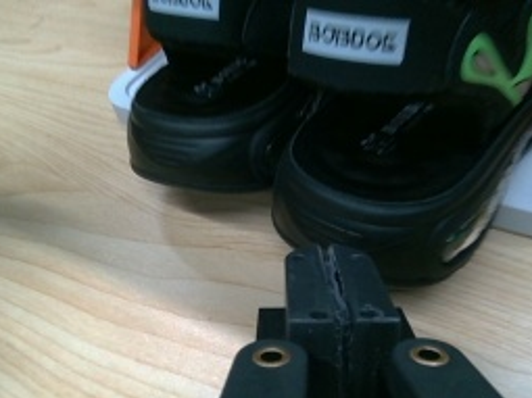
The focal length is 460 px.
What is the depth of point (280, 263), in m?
0.177
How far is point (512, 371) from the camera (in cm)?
14.1
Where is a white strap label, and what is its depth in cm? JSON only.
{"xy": [347, 36], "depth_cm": 11.5}
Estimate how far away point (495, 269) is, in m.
0.164
